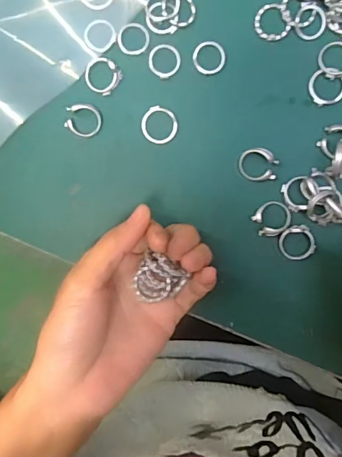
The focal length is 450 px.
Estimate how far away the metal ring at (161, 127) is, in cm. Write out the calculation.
Edge pixels: (158, 105), (159, 145)
Real span ≈ 2.5 cm
Apparent span = sqrt((159 - 158)^2 + (145 - 105)^2) = 40 px
Distance = focal length * real span / apparent span = 450 * 2.5 / 40 = 28.1 cm
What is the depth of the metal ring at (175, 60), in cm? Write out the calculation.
Edge pixels: (164, 43), (164, 79)
Real span ≈ 2.2 cm
Apparent span = 79 - 43 = 36 px
Distance = focal length * real span / apparent span = 450 * 2.2 / 36 = 27.5 cm
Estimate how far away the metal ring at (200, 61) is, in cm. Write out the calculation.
Edge pixels: (209, 41), (209, 76)
Real span ≈ 2.2 cm
Apparent span = 76 - 41 = 35 px
Distance = focal length * real span / apparent span = 450 * 2.2 / 35 = 28.3 cm
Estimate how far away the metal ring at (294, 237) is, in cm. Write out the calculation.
Edge pixels: (277, 243), (315, 243)
Real span ≈ 2.4 cm
Apparent span = 315 - 277 = 38 px
Distance = focal length * real span / apparent span = 450 * 2.4 / 38 = 28.4 cm
